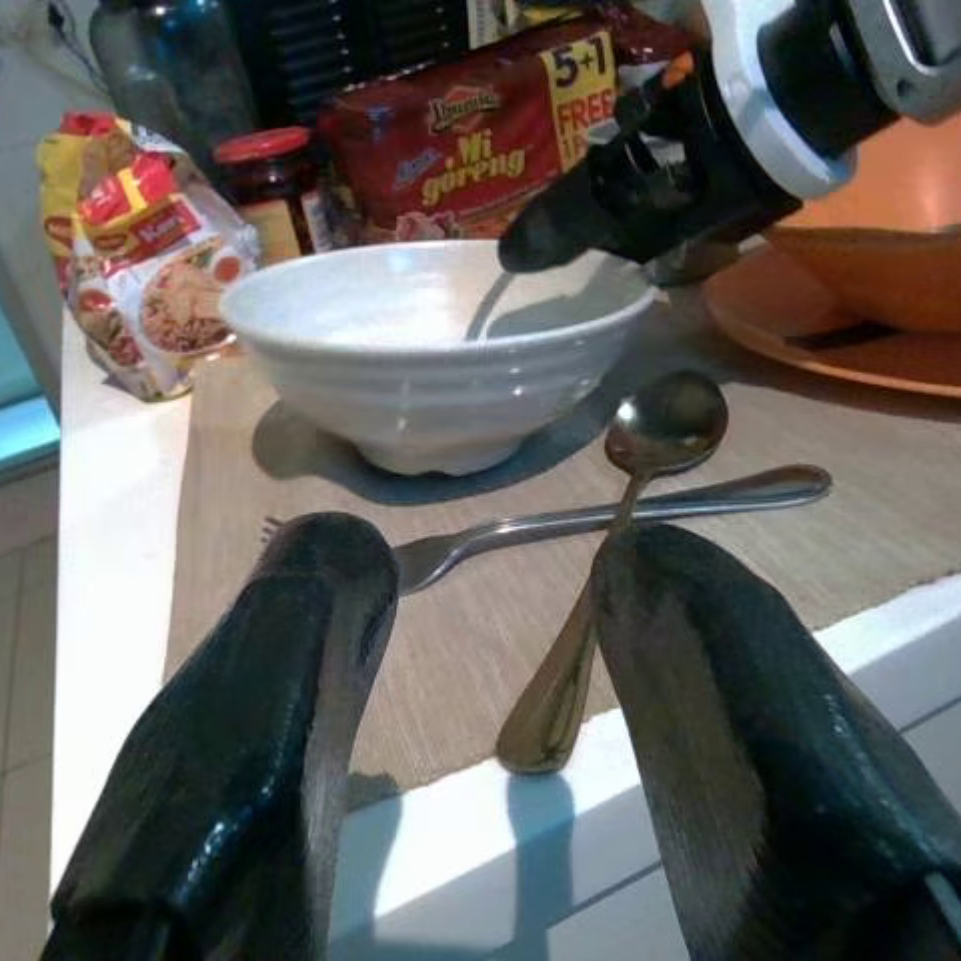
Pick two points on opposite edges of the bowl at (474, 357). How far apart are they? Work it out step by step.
Physical size ≈ 12.7 cm
Edges: (253, 357), (617, 357)
Size in pixels = 617 - 253 = 364 px
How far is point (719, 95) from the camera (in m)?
0.25
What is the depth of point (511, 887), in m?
0.19
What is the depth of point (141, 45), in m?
0.52
